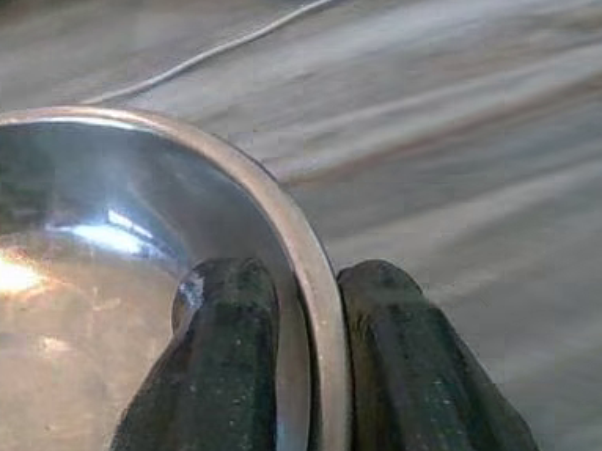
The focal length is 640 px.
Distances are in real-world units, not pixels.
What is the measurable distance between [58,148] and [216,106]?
11.1 centimetres

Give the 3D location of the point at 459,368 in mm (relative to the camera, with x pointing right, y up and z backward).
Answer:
(17, -16, -71)

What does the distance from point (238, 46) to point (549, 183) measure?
0.172m

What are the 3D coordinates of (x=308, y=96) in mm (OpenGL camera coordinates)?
(3, 50, -250)

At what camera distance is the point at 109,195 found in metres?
0.157

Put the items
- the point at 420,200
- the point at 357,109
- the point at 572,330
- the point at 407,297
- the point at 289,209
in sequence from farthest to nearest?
the point at 357,109, the point at 420,200, the point at 572,330, the point at 289,209, the point at 407,297

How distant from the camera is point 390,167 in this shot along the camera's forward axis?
20.0 cm

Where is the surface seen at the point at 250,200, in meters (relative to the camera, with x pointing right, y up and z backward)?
(-0.009, 0.005, -0.118)

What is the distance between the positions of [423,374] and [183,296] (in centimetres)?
4.2

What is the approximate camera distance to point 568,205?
17.3cm

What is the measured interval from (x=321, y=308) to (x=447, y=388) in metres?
0.028

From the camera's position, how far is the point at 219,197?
131 millimetres

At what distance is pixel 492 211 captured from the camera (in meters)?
0.176

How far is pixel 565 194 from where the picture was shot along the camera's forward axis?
17.7 centimetres

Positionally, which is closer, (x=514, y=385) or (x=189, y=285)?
(x=189, y=285)

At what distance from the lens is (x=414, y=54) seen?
265 millimetres

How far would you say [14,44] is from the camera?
1.228 ft

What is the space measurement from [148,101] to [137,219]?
12.9cm

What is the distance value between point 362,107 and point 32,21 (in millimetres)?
272

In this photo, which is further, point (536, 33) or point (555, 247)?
point (536, 33)

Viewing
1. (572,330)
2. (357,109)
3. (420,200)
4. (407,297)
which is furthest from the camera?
(357,109)

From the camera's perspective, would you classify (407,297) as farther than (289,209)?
No

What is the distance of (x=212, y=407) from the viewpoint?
6.3 centimetres
